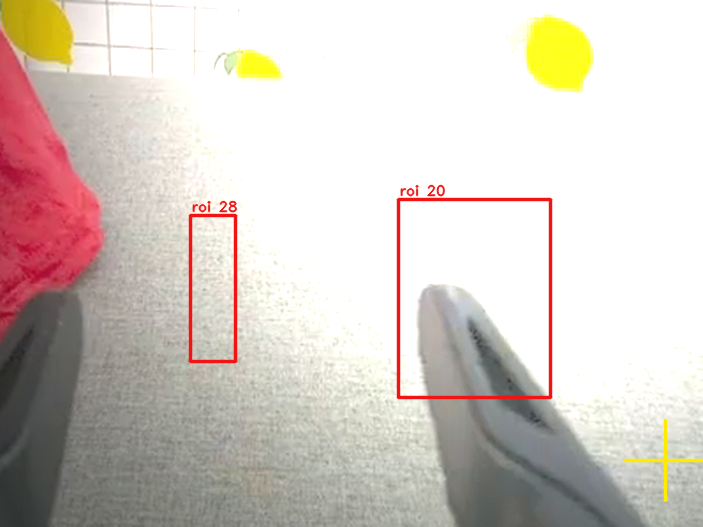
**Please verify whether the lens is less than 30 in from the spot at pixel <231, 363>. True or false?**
true

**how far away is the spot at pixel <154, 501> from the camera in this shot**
8.7 in

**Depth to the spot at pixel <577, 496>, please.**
3.0 in

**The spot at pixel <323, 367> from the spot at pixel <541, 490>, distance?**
7.5 in

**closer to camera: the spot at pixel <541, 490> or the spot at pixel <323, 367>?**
the spot at pixel <541, 490>

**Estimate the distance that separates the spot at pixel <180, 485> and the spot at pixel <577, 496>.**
6.6 in

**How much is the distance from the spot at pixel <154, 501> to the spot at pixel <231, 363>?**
2.2 in

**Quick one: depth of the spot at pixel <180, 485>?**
8.9 in

